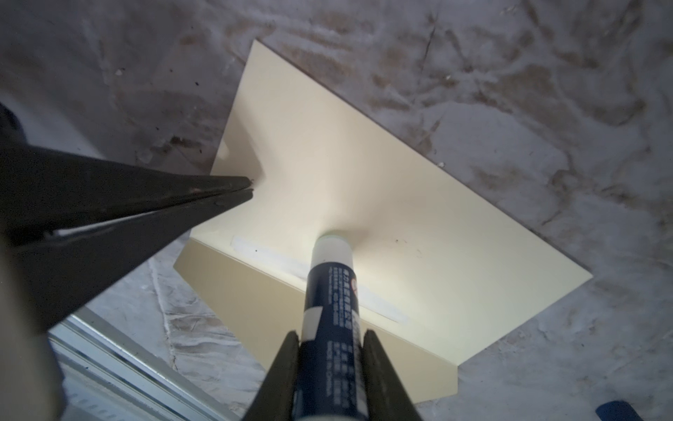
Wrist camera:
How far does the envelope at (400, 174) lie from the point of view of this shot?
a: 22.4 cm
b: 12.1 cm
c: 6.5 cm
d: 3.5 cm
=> b
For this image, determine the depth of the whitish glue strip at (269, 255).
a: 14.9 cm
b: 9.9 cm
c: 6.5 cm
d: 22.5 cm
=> a
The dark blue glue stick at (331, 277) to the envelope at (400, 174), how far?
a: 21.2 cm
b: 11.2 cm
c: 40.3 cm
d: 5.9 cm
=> d
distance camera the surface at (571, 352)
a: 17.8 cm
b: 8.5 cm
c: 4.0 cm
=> a
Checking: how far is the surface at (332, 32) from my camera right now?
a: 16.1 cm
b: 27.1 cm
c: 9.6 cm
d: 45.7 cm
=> c
